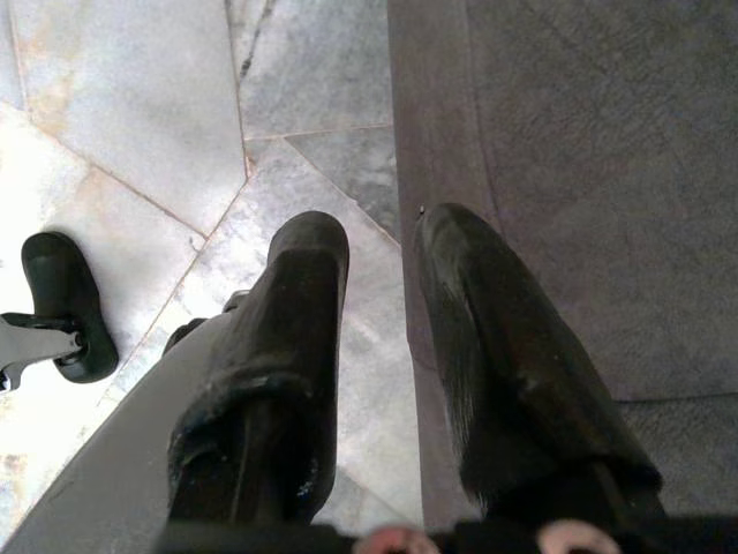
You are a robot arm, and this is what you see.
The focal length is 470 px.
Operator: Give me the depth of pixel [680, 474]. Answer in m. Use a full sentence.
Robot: The photo places pixel [680, 474] at a depth of 0.194 meters.
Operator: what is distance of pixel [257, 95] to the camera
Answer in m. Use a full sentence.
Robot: From the viewpoint of this photo, pixel [257, 95] is 0.569 meters away.
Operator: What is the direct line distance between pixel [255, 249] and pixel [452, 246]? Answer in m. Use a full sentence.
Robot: The segment joining pixel [255, 249] and pixel [452, 246] has a length of 0.551 meters.
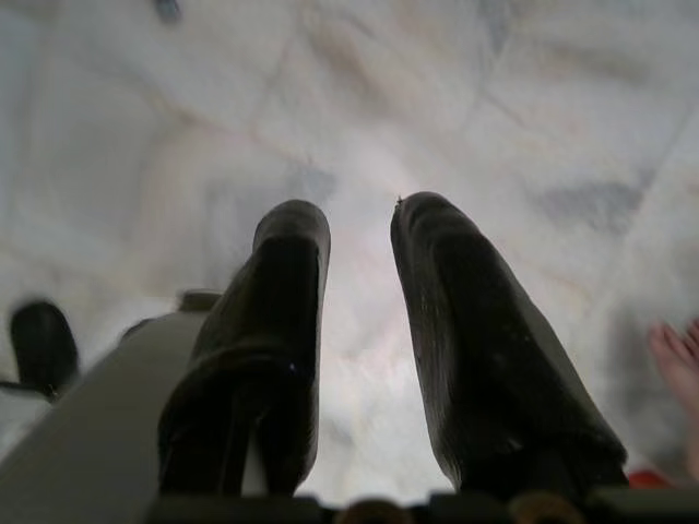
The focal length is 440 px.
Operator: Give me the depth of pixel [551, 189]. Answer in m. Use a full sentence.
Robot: The photo places pixel [551, 189] at a depth of 0.666 meters.
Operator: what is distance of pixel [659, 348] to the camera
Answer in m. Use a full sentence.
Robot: From the viewpoint of this photo, pixel [659, 348] is 0.714 meters away.
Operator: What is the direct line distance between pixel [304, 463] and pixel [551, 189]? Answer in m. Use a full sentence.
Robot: The segment joining pixel [304, 463] and pixel [551, 189] has a length of 0.679 meters.
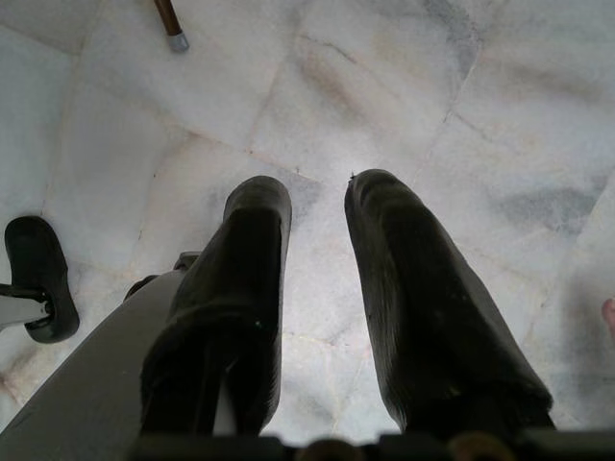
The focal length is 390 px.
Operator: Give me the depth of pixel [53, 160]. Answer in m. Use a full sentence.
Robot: The photo places pixel [53, 160] at a depth of 0.571 meters.
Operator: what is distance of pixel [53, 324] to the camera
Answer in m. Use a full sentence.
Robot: From the viewpoint of this photo, pixel [53, 324] is 0.579 meters away.
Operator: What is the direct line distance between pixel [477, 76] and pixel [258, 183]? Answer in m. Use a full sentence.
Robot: The segment joining pixel [477, 76] and pixel [258, 183] has a length of 0.652 meters.
